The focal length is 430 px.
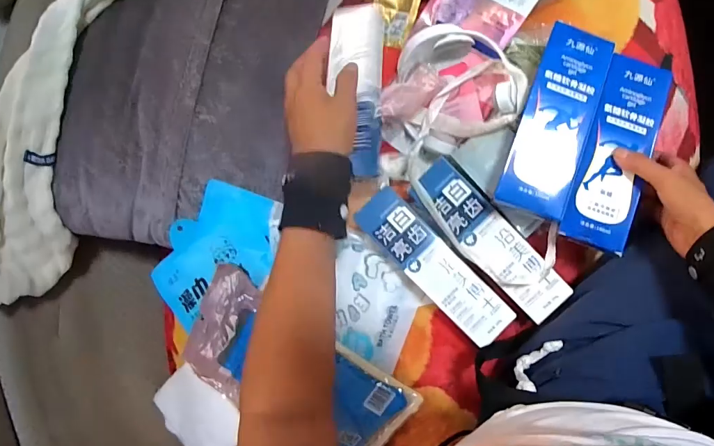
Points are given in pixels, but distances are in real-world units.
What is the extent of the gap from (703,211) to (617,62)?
0.17m

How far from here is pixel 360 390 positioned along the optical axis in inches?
17.94

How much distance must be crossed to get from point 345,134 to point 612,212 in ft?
0.75

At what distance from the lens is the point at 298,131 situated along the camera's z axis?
0.34 metres

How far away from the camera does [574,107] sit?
0.33 metres

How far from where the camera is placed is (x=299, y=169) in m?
0.33

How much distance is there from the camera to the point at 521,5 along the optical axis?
38.8 cm

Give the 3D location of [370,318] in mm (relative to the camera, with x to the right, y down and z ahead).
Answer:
(13, 102, 456)

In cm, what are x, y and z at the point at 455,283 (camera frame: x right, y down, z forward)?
(9.3, 5.7, 39.5)

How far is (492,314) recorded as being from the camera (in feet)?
1.26

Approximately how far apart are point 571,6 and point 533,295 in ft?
1.00

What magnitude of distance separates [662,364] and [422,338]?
252mm

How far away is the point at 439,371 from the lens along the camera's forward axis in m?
0.44

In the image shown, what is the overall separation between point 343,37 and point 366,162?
0.451 ft

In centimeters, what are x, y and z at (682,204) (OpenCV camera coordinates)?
(24.7, -2.4, 26.2)

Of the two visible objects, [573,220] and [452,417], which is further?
[452,417]

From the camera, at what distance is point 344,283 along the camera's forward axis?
45.9 cm

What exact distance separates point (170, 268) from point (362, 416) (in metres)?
0.28

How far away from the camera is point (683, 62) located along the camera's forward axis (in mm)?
349
